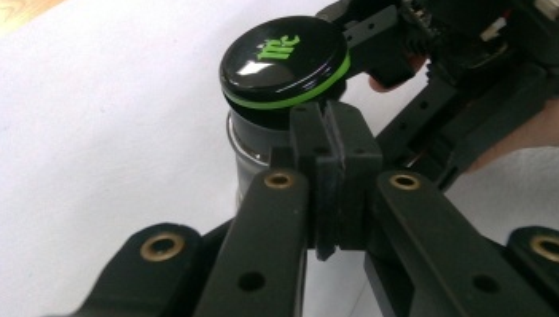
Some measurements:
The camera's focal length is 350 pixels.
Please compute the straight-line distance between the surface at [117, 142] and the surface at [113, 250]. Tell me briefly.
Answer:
Around 6.8 centimeters, point to point.
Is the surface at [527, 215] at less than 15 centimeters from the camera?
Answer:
No.
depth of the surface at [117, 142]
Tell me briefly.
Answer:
Approximately 21.8 centimeters.
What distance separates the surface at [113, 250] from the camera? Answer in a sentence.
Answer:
The camera is 18.5 centimeters from the surface at [113, 250].
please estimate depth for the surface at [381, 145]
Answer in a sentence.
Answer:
I'd estimate 12.3 centimeters.
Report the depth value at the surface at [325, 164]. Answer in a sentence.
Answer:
I'd estimate 7.9 centimeters.
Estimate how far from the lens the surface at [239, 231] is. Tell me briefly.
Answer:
About 6.1 centimeters.
